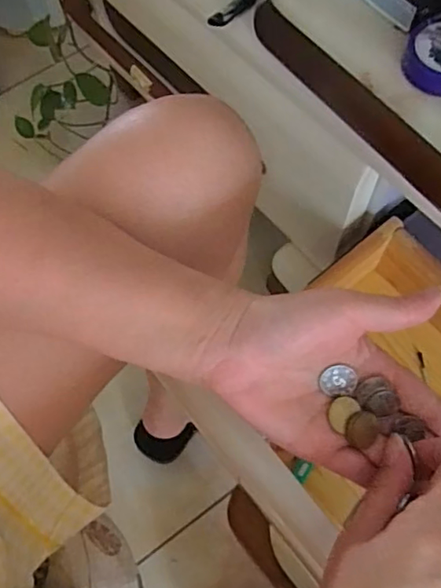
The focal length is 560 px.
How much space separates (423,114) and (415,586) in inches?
10.75

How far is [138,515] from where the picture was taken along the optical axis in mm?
727

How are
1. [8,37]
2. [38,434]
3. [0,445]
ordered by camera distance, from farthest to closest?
[8,37], [38,434], [0,445]

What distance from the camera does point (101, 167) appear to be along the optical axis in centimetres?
34.3

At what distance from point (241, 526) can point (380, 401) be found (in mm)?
202

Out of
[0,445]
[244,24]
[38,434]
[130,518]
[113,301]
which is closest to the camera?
[113,301]

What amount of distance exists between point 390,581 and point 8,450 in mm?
253

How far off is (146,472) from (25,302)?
0.509m

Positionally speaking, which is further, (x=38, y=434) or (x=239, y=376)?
(x=38, y=434)

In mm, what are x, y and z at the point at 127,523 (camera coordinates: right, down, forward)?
(-122, 301, 727)

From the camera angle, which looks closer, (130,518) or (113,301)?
(113,301)

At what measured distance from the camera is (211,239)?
36.8 cm

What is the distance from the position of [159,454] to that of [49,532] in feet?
0.974

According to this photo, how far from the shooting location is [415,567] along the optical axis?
0.806ft

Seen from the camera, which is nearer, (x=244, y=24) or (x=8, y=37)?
(x=244, y=24)

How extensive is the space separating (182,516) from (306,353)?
50.1 centimetres

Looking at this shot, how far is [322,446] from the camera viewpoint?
0.994 ft

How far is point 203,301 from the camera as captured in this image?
29.7cm

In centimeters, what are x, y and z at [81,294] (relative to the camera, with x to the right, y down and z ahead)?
(-7.2, 0.0, 28.6)

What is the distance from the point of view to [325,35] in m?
0.401

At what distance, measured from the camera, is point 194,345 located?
29.9 centimetres

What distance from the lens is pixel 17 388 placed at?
1.230ft

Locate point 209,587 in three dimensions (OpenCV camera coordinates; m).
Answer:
(-0.014, 0.358, 0.678)
